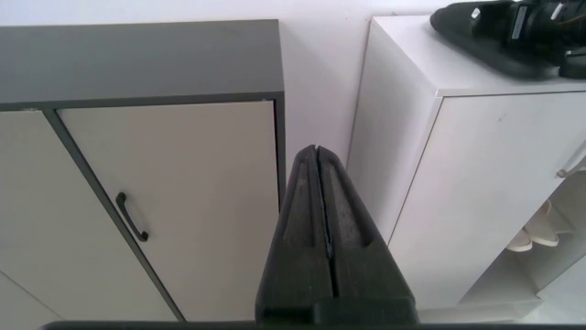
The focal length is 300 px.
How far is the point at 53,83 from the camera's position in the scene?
33.9 centimetres

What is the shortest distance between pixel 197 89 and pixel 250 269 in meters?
0.363

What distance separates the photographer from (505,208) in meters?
0.482

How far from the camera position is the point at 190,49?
0.413 m

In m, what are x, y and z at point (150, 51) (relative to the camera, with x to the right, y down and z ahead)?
(-0.196, -0.163, 0.409)

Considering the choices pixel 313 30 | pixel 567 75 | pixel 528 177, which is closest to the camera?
pixel 567 75

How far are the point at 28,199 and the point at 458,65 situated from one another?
0.588 meters

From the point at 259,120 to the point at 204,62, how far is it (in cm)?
11.6

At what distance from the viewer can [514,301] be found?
2.498 ft

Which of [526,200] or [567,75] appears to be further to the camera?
[526,200]

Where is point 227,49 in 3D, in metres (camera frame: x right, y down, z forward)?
(-0.090, -0.168, 0.412)

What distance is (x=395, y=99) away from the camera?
1.417 ft

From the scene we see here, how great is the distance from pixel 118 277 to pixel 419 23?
2.264ft

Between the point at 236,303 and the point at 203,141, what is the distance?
449 mm

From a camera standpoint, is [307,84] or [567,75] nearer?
[567,75]

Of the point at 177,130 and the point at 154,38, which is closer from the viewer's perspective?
the point at 177,130

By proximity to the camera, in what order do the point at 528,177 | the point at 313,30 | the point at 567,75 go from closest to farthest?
1. the point at 567,75
2. the point at 528,177
3. the point at 313,30

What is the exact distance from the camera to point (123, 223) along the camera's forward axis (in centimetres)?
44.3

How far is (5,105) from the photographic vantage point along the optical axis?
0.309 metres

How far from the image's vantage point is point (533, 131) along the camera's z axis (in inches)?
14.76

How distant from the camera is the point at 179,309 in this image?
66.0 centimetres

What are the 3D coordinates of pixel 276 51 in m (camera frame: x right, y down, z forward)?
(-0.021, -0.160, 0.401)

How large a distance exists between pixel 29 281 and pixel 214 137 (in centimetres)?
48.6
